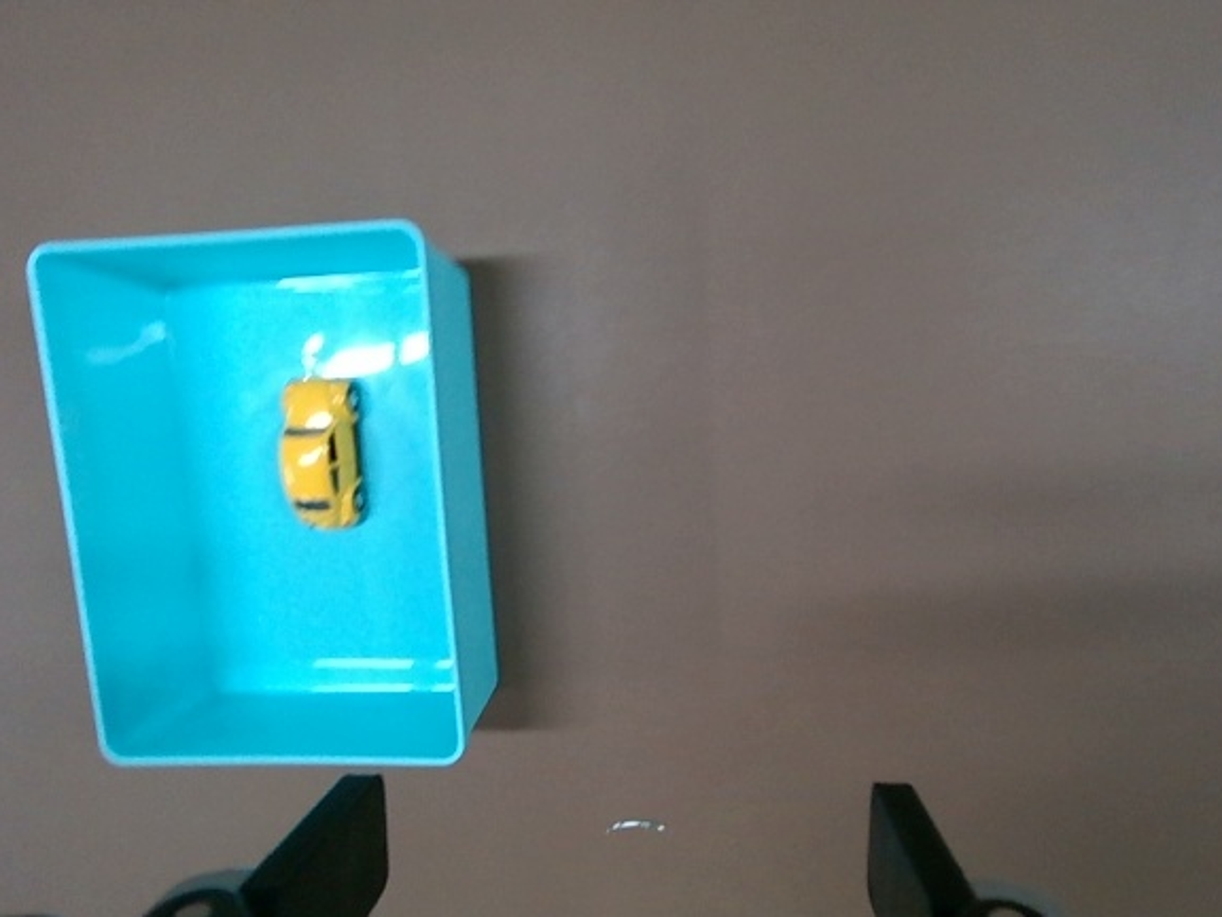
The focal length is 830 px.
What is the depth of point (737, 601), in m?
0.578
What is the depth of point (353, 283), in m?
0.566
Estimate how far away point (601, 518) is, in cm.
57.7
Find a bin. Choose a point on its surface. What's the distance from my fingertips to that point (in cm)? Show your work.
Where the fingertips would meet: pixel (629, 829), depth ≈ 16.4 cm
Bin: pixel (474, 533), depth ≈ 55.4 cm
Ahead = object depth − fingertip depth = 55.4 − 16.4 = 39.0 cm
Right of the fingertips ≈ -12.9 cm
Down from the fingertips ≈ -5.2 cm
Straight-line distance = √(ahead² + right² + down²) = √(39.0² + (-12.9)² + (-5.2)²) = 41.4 cm
